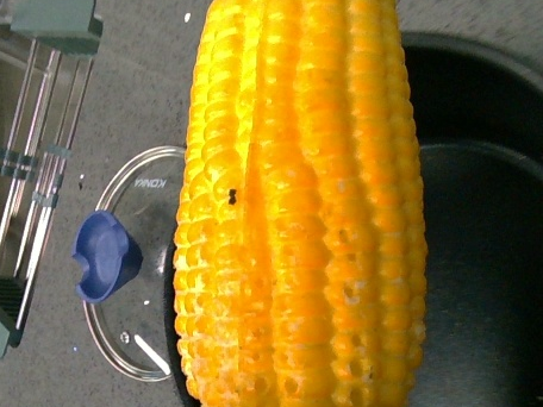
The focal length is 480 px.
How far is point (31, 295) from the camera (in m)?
0.488
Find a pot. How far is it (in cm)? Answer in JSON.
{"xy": [512, 319], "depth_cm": 19.7}
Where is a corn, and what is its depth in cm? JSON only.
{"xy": [298, 258], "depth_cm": 7.0}
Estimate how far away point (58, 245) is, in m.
0.454
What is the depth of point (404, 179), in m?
0.078
